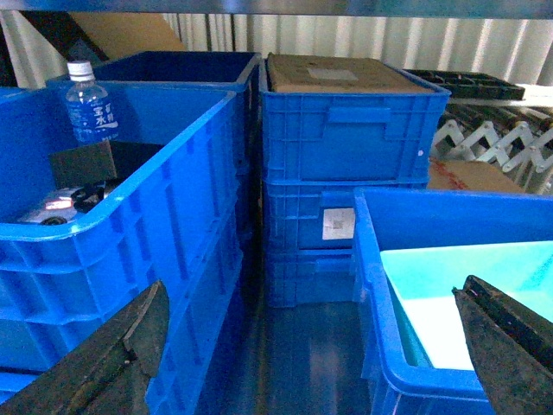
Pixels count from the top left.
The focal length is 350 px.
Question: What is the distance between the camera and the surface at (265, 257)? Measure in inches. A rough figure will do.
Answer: Approximately 29 in.

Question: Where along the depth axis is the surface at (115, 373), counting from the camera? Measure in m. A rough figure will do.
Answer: Approximately 0.07 m.

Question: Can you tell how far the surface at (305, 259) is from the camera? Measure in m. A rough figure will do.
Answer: Approximately 0.73 m.

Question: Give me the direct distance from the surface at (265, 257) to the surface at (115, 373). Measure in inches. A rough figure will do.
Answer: Approximately 26 in.

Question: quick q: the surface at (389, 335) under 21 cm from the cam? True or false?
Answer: False.

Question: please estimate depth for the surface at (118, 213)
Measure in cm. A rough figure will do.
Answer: Approximately 25 cm.

